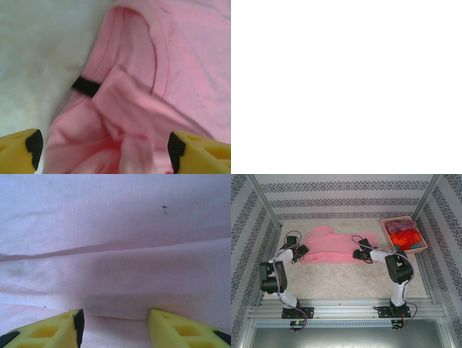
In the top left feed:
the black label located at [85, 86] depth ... 5.7 inches
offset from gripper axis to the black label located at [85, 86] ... 0.7 inches left and 0.2 inches up
